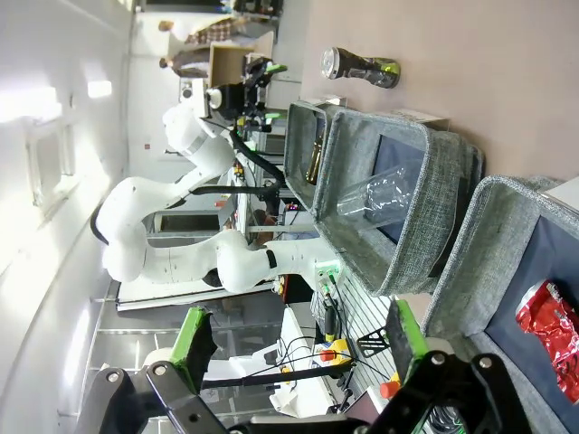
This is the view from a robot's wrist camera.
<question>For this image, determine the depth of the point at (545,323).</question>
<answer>225 mm.</answer>
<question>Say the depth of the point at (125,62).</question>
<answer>Around 4056 mm.</answer>
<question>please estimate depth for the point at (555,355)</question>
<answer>208 mm from the camera.</answer>
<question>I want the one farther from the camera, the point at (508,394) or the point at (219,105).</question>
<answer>My answer is the point at (219,105).</answer>
